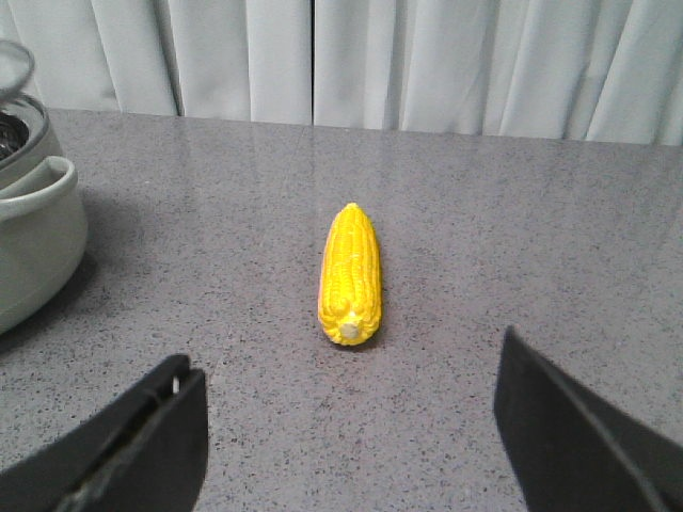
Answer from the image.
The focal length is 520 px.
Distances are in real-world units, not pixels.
what is distance between pixel [368, 447] and pixel [200, 43]
582 mm.

Depth-wise, pixel [132, 379] or pixel [200, 43]: which comes first?
Pixel [132, 379].

Can you tell how far pixel [259, 468] is from the camera?
323 mm.

Depth to pixel [320, 403], please.
363 mm.

